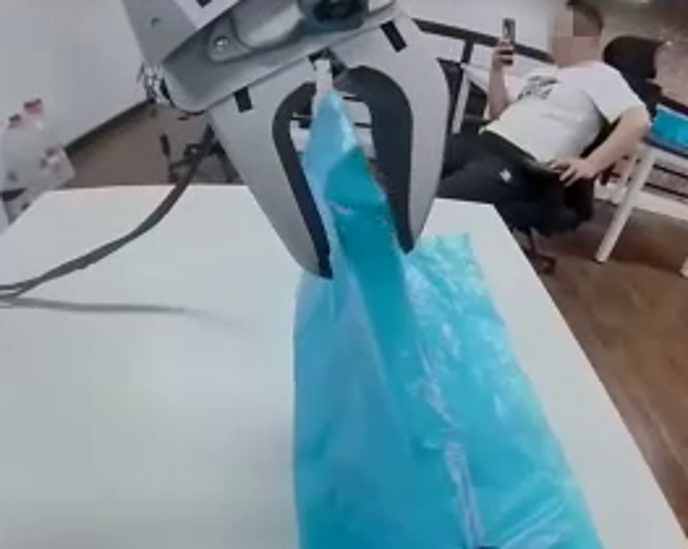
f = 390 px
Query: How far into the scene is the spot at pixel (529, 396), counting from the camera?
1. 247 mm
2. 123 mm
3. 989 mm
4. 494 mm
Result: 1
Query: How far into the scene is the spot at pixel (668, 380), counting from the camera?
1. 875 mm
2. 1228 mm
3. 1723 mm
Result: 2
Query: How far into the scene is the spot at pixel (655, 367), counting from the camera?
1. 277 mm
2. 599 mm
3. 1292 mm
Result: 3
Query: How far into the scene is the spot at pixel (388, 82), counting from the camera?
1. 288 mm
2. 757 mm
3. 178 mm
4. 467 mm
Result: 3
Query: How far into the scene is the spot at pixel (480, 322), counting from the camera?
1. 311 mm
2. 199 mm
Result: 1
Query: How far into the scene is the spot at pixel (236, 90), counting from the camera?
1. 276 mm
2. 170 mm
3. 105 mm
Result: 2
